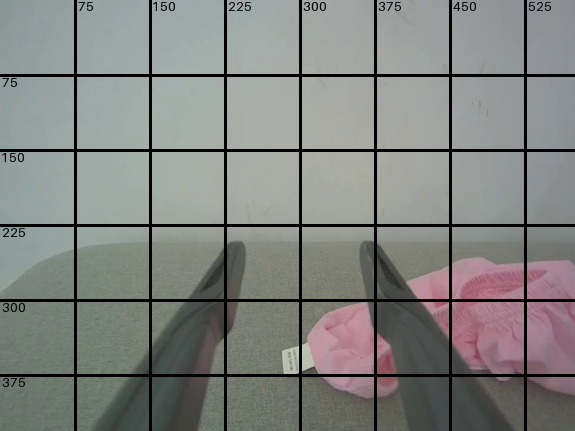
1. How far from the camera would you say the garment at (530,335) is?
20.3 cm
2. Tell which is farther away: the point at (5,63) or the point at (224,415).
The point at (5,63)
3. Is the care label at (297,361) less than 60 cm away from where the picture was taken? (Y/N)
Y
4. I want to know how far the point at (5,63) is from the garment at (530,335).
72.7 cm
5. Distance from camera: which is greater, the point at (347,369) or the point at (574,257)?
The point at (574,257)
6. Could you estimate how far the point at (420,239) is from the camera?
61.4 cm
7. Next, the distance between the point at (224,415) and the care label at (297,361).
6.8 cm
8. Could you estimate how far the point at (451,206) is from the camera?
57.7 cm
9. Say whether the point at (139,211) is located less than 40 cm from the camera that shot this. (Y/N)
N
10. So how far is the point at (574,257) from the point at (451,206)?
21.5 cm
